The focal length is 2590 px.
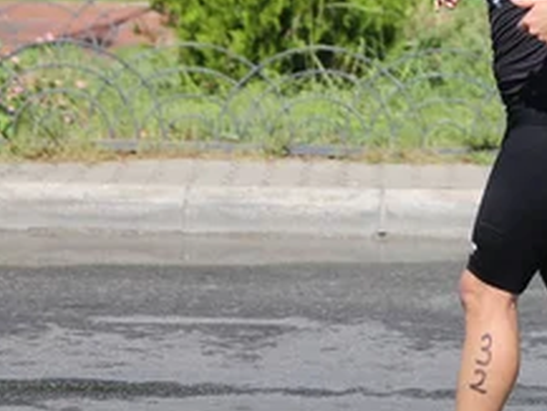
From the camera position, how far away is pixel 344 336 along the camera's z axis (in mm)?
8587

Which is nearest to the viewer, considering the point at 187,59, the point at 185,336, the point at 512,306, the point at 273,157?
the point at 512,306

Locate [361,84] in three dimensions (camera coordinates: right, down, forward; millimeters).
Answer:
(418, -574, 12304)

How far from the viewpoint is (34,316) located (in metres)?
8.89

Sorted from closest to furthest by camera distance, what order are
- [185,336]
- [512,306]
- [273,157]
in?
1. [512,306]
2. [185,336]
3. [273,157]

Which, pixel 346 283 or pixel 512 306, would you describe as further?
pixel 346 283

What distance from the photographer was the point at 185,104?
1226 centimetres

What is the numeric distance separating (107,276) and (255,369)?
1.84 meters

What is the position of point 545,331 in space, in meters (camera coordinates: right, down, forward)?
(0.92, 0.42, 8.71)

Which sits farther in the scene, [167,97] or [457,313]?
[167,97]

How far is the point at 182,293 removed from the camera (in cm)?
937

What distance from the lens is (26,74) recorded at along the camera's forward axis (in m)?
12.6

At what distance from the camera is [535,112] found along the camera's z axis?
588 cm

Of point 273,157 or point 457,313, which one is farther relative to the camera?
point 273,157

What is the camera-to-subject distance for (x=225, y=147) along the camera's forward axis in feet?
39.4

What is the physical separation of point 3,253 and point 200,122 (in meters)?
2.07

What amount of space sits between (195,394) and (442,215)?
3.28 meters

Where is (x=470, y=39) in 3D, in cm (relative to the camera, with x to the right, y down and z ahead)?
(107, -91, 1411)

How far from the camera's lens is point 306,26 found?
1439 centimetres

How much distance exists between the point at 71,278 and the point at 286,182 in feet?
5.47

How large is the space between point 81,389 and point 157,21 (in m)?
8.26

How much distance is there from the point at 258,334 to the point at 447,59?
510cm

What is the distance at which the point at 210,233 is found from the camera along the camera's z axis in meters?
10.8
